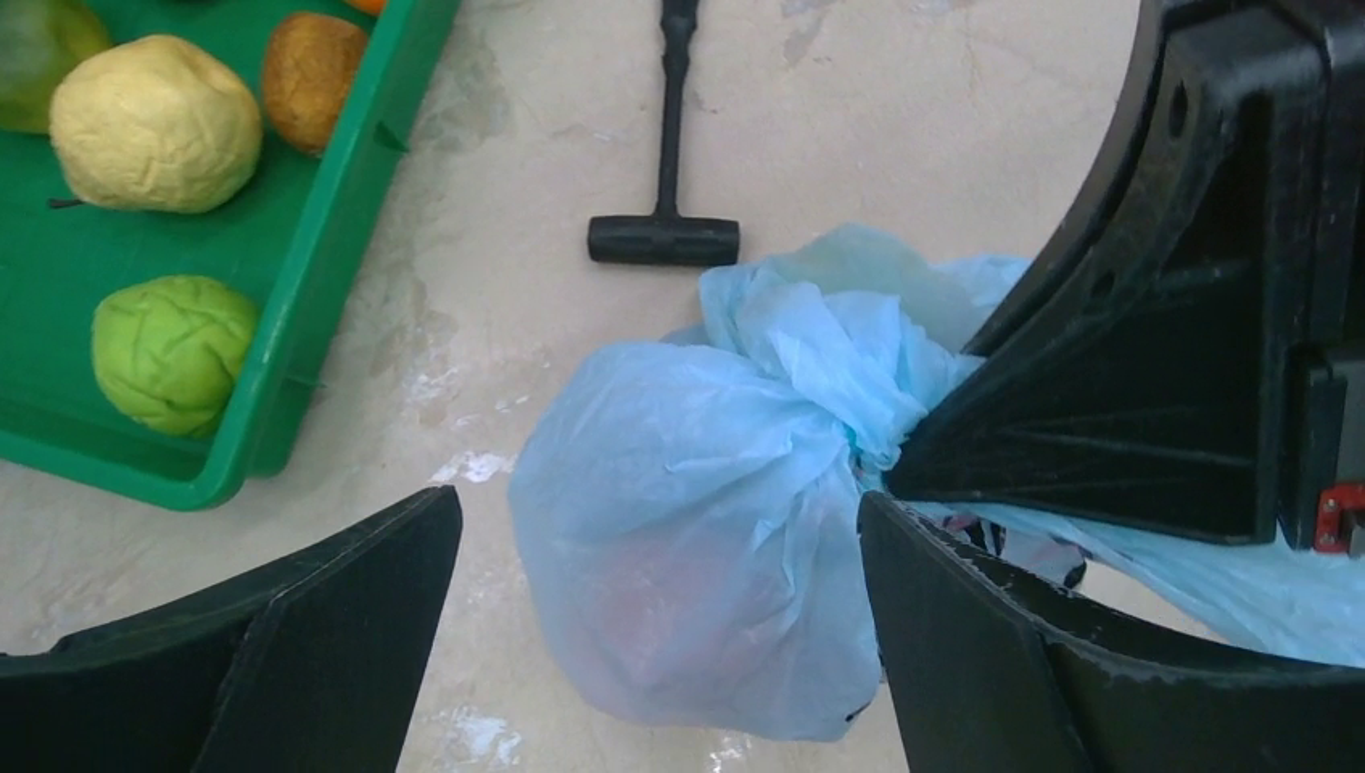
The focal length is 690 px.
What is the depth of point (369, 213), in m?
0.336
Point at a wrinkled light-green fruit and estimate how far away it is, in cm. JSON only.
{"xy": [173, 329], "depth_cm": 27.3}
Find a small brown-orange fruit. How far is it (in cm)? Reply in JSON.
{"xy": [314, 49], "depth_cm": 31.4}
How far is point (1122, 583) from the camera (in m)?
0.327
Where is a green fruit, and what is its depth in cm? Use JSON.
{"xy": [53, 33], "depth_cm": 31.4}
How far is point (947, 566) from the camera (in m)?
0.101
